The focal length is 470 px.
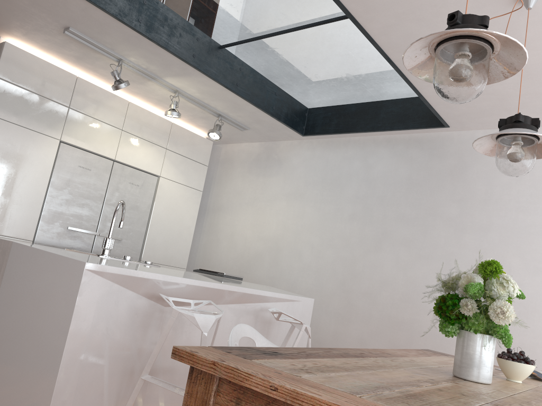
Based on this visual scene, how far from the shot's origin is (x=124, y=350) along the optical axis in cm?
261

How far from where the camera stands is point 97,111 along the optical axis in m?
4.43

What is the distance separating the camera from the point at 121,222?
333 cm

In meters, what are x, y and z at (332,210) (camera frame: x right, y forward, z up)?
(0.61, 4.65, -0.07)

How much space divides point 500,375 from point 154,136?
12.9 feet

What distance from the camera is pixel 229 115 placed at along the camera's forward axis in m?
4.76

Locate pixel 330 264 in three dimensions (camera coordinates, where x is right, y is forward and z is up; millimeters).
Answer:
(568, 4516, -593)

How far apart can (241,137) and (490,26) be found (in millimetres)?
3272

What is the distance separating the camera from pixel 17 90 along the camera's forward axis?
3875 millimetres

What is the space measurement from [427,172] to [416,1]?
1.96 meters

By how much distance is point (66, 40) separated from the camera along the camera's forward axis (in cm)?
371

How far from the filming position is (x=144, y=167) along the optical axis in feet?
16.0

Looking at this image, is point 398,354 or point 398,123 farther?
point 398,123

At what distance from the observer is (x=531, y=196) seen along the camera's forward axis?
3.58 m

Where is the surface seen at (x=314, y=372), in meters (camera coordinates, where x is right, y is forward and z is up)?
(0.12, 1.24, -0.45)

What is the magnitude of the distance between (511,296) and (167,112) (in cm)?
336

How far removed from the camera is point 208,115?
4.88m

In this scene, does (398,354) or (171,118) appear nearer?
(398,354)

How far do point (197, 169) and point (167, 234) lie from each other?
841 millimetres

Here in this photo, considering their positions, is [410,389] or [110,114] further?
[110,114]

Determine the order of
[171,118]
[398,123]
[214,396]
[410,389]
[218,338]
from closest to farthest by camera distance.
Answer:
[214,396]
[410,389]
[218,338]
[398,123]
[171,118]

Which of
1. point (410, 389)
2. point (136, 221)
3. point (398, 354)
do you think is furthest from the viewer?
point (136, 221)

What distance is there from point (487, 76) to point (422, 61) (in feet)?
0.77
